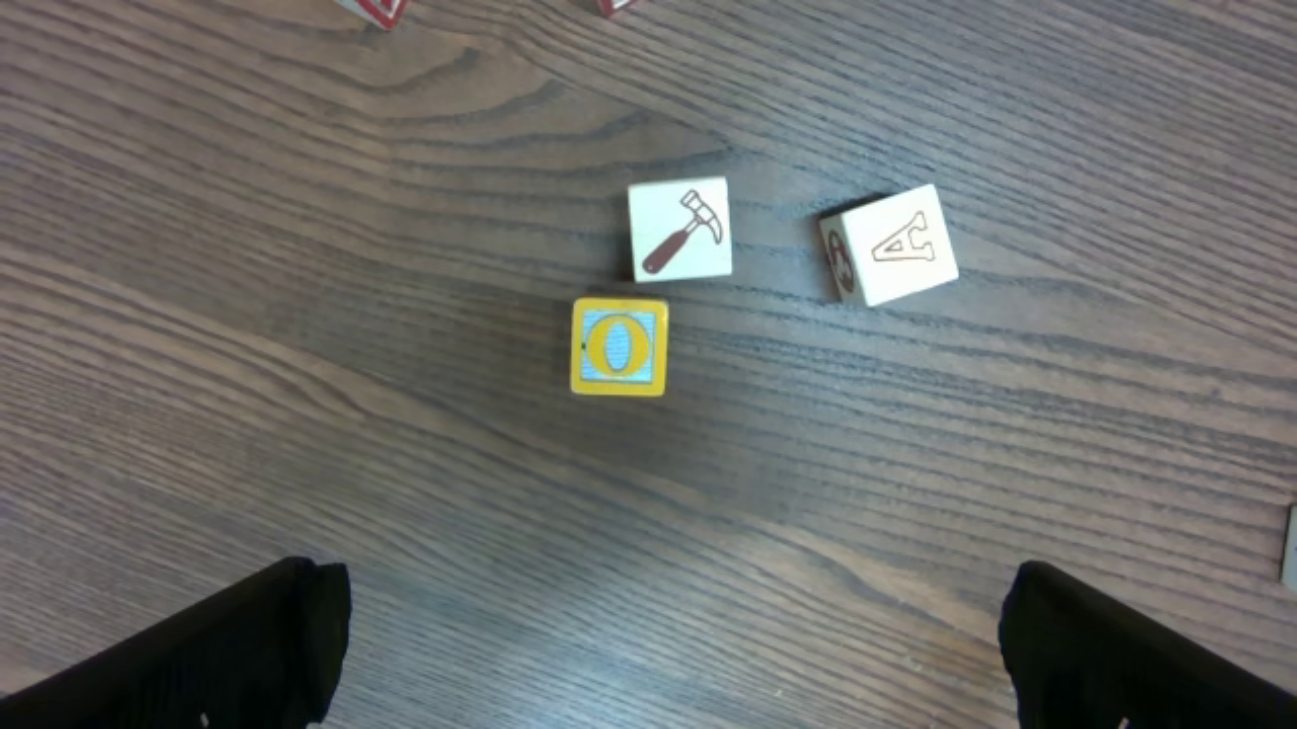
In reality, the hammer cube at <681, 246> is 2.9 centimetres wide.
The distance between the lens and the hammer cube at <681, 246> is 20.1 centimetres.
